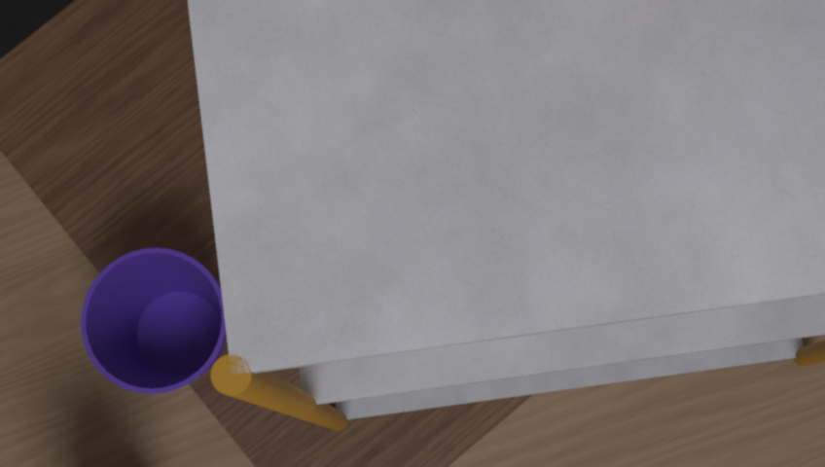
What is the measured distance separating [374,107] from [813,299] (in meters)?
0.322

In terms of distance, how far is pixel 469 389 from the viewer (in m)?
0.943

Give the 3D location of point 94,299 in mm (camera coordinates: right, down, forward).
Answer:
(-191, 39, 877)

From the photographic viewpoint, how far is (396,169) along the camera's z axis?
456 millimetres

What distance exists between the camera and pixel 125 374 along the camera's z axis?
88.7cm

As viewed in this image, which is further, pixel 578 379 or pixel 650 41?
pixel 578 379

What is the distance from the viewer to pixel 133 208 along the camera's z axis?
0.971 m

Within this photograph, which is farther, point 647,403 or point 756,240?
point 647,403

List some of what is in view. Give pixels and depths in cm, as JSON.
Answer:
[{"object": "cup", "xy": [154, 320], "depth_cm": 95.5}]

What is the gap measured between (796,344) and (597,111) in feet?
1.752

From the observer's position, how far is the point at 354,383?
69.5 cm

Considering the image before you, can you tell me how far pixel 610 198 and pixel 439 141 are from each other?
0.185 feet

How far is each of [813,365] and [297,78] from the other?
58.9 centimetres

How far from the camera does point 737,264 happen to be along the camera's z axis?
450 mm

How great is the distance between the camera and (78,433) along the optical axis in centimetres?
95.1

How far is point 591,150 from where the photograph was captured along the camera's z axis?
456 millimetres

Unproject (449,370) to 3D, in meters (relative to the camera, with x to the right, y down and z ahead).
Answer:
(0.018, 0.065, 0.696)

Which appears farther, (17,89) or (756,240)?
(17,89)
